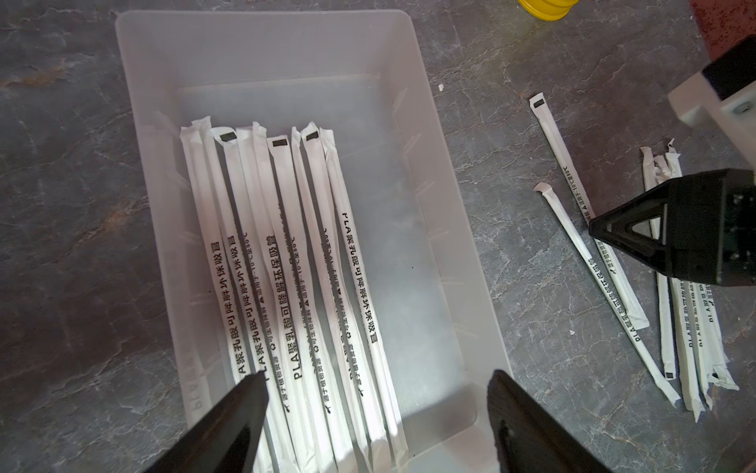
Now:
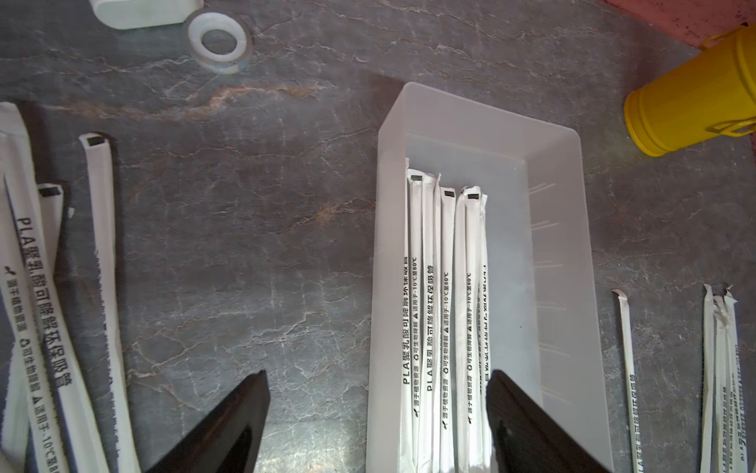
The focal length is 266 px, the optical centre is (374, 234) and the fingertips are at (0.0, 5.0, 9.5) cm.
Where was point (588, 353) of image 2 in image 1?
[475, 275]
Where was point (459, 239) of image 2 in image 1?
[303, 192]
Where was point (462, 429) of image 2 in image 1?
[351, 405]
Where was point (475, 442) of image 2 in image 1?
[373, 413]
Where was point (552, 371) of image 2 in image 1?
[457, 305]
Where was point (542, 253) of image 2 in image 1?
[420, 175]
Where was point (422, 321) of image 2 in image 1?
[271, 303]
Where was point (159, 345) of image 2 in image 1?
out of view
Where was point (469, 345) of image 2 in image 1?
[341, 311]
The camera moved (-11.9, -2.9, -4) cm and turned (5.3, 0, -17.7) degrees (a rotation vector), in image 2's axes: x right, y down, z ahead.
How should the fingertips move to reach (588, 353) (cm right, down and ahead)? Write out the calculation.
In image 1: (475, 275)
Lens distortion: small
With the camera's turn undone = (475, 275) rotated by (-5.3, 0, 17.7) degrees = (456, 330)
Parallax in x = 456 - 588 = -132 px
Pixels from centre = 456 - 374 = 82 px
Depth = (focal length * move right - pixels from centre * move ahead) / parallax = (266 * (-11.9) - 82 * (-4)) / (-132) = (-3165.4 - (-328)) / (-132) = -2837.4 / (-132) = 21.5 cm
Right of the camera: about 17.4 cm
Down from the camera: about 9.1 cm
From the fingertips = (right, down, depth) - fingertips = (17.4, 9.1, 21.5) - (0.0, 5.0, 9.5) = (17.4, 4.1, 12.0) cm
Would closing now pinch that exact spot? no
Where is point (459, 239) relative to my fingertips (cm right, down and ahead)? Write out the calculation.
In image 1: (303, 192)
Lens distortion: small
With the camera's turn undone = (303, 192) rotated by (-5.3, 0, 17.7) degrees = (316, 197)
Parallax in x = 316 - 459 = -143 px
Pixels from centre = 316 - 374 = -58 px
Depth = (focal length * move right - pixels from centre * move ahead) / parallax = (266 * (-11.9) - (-58) * (-4)) / (-143) = (-3165.4 - 232) / (-143) = -3397.4 / (-143) = 23.8 cm
Right of the camera = (x - centre x) * depth / focal length = (459 - 374) * 23.8 / 266 = 7.6 cm
Down from the camera = (y - centre y) * depth / focal length = (239 - 234) * 23.8 / 266 = 0.4 cm
From the fingertips = (right, down, depth) - fingertips = (7.6, 0.4, 23.8) - (0.0, 5.0, 9.5) = (7.6, -4.6, 14.3) cm
Would closing now pinch that exact spot? no
